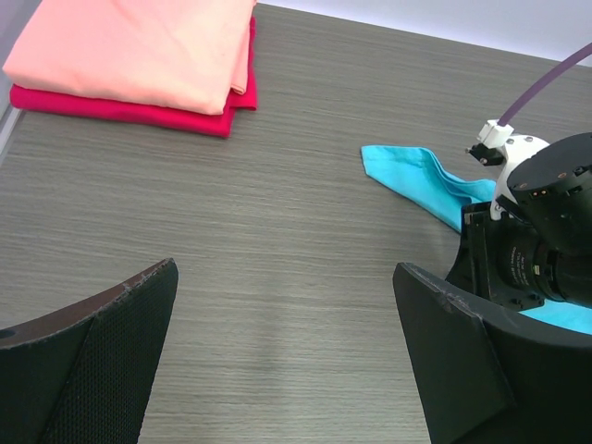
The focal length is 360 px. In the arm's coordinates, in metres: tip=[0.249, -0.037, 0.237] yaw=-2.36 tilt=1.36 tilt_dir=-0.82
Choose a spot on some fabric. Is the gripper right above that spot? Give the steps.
Fabric: at (25, 99)
Going straight down, the gripper lands at: (253, 350)
Error right in the picture ≈ -0.271 m
Error up in the picture ≈ 0.259 m
Picture right, in the arm's axes = (cos(yaw), sin(yaw)) = (cos(-2.36), sin(-2.36)) = (-0.710, -0.704)
Picture up, in the arm's axes = (-sin(yaw), cos(yaw)) = (0.704, -0.710)
Move = error right × picture right + error up × picture up = -0.271 × (-0.710, -0.704) + 0.259 × (0.704, -0.710) = (0.375, 0.007) m
Target = tip + move = (0.249, -0.037) + (0.375, 0.007) = (0.624, -0.030) m
Length of the move = √(0.375² + 0.007²) = 0.375 m
Lined up (within 0.02 m)? 0.375 ≥ 0.02, so no
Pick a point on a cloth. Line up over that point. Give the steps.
Cloth: at (171, 55)
Going straight down, the gripper lands at: (253, 350)
Error right in the picture ≈ -0.114 m
Error up in the picture ≈ 0.314 m
Picture right, in the arm's axes = (cos(yaw), sin(yaw)) = (cos(-2.36), sin(-2.36)) = (-0.710, -0.704)
Picture up, in the arm's axes = (-sin(yaw), cos(yaw)) = (0.704, -0.710)
Move = error right × picture right + error up × picture up = -0.114 × (-0.710, -0.704) + 0.314 × (0.704, -0.710) = (0.302, -0.143) m
Target = tip + move = (0.249, -0.037) + (0.302, -0.143) = (0.551, -0.180) m
Length of the move = √(0.302² + (-0.143)²) = 0.334 m
Lined up before moving (within 0.02 m)? 0.334 ≥ 0.02, so no
